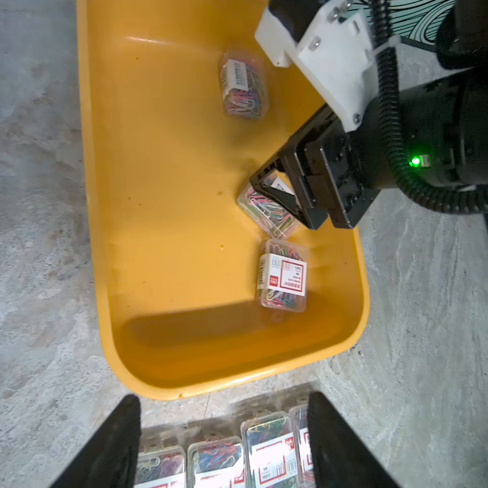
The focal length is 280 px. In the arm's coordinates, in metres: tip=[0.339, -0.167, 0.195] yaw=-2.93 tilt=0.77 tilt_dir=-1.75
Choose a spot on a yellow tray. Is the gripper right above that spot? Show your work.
Yellow tray: pixel (191, 339)
Going straight down, the gripper lands at: (156, 347)
Gap right in the image ≈ 0.034 m
Gap up in the image ≈ 0.006 m
Image right, in the arm's axes = (cos(yaw), sin(yaw)) = (cos(-2.93), sin(-2.93)) = (-0.978, -0.210)
Image up, in the arm's axes = (-sin(yaw), cos(yaw)) = (0.210, -0.978)
Move = gap right × image right + gap up × image up = 0.034 × (-0.978, -0.210) + 0.006 × (0.210, -0.978) = (-0.032, -0.013) m
Target = tip + move = (0.339, -0.167) + (-0.032, -0.013) = (0.307, -0.180) m
Length of the move = √((-0.032)² + (-0.013)²) = 0.035 m
Lined up (within 0.02 m)? 0.035 ≥ 0.02, so no
